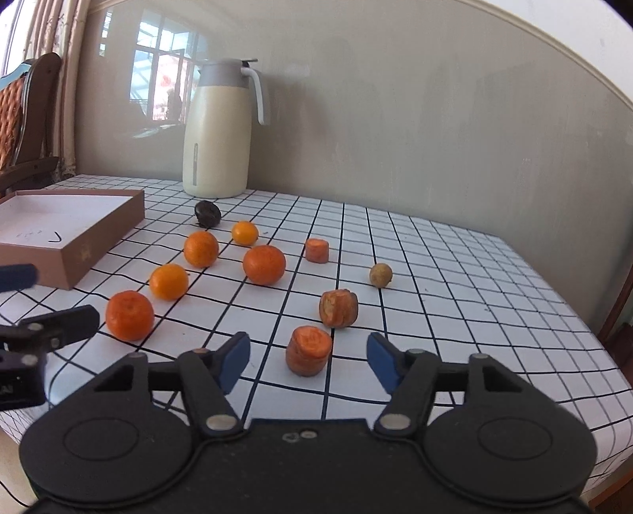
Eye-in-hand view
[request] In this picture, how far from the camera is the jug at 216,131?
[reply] about 473 mm
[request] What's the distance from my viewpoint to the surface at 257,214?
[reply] about 485 mm
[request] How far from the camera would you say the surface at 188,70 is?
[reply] about 543 mm
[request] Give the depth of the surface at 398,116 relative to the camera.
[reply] about 544 mm
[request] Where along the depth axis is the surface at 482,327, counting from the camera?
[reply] about 276 mm
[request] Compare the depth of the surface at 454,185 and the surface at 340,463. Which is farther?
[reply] the surface at 454,185
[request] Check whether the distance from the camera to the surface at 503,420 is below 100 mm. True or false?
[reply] true
